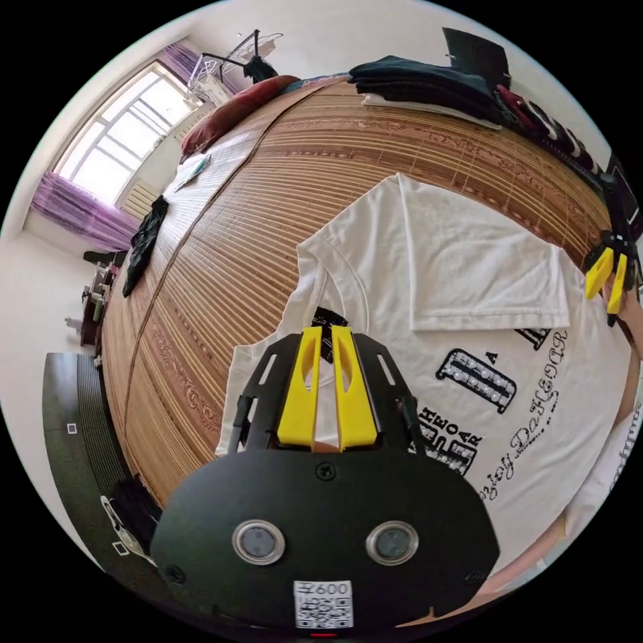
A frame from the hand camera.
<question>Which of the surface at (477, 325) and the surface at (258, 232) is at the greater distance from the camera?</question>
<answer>The surface at (258, 232)</answer>
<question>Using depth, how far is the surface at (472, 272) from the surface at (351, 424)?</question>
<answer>24.6 centimetres</answer>
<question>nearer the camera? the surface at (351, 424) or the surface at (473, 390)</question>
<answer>The surface at (351, 424)</answer>
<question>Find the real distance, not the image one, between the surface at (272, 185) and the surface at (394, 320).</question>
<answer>38.9 centimetres</answer>
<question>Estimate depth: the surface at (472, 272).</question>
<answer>19.3 centimetres</answer>
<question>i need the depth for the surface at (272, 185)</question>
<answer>34.8 centimetres</answer>
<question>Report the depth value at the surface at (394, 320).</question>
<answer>22.4 centimetres</answer>
